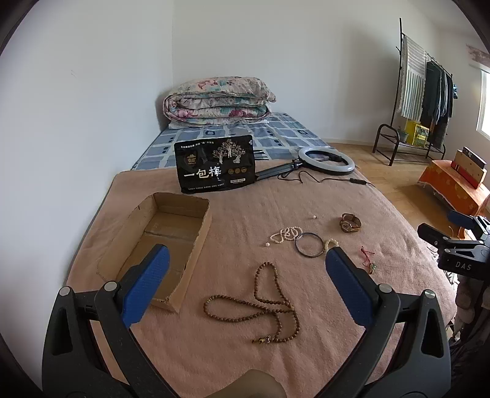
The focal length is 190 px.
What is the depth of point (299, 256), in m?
0.38
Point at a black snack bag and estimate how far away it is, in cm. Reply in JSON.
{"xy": [216, 163], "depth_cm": 55.6}
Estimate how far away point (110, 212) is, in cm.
46.3
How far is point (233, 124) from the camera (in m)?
1.23
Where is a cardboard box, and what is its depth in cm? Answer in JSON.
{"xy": [171, 245], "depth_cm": 38.8}
